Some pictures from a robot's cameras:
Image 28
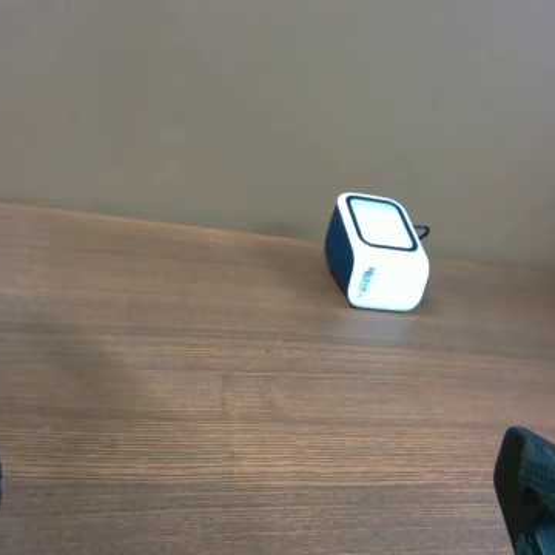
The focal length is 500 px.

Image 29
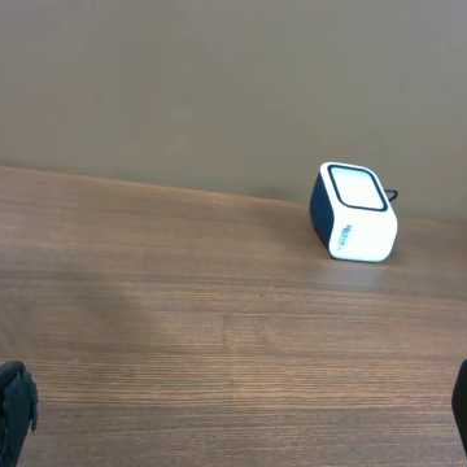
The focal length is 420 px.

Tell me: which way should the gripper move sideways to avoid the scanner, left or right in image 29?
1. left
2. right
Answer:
1
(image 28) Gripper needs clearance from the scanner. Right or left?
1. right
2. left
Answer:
2
